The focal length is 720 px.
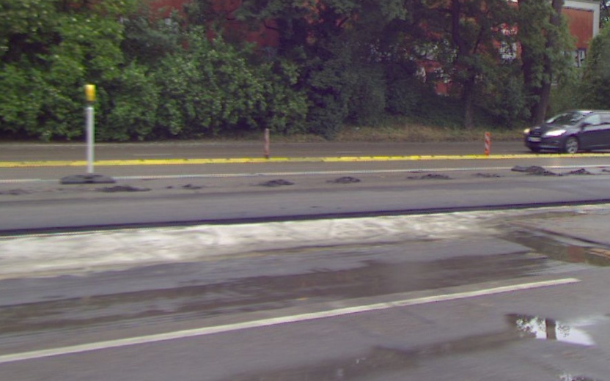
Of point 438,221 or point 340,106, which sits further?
point 340,106

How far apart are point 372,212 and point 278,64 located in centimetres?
1625

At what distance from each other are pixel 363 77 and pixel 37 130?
11.9 meters

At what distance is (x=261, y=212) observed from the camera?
9.52m

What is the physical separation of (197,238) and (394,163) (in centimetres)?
885

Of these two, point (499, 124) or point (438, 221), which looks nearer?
point (438, 221)

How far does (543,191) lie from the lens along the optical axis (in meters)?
12.0

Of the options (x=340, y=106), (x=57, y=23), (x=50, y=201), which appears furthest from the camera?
(x=340, y=106)

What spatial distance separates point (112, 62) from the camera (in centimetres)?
2264

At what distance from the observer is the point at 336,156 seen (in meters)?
17.9

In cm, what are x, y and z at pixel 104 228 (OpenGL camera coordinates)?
(-223, -39, -828)

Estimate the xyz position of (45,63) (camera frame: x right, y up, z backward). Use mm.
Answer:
(-7818, 3715, -22103)

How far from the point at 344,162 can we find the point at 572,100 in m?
22.3

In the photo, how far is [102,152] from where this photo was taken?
17.7m

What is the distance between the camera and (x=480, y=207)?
421 inches

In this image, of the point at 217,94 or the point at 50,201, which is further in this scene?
the point at 217,94

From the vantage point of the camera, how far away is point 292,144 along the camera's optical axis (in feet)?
72.3

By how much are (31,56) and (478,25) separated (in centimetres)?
1747

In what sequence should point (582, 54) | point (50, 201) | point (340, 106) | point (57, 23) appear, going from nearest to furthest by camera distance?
point (50, 201) → point (57, 23) → point (340, 106) → point (582, 54)

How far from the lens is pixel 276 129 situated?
25.1 meters

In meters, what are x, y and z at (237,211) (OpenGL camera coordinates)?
(-0.85, -0.25, -9.39)

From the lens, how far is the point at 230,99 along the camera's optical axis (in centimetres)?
2401

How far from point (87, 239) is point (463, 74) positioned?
78.6 ft
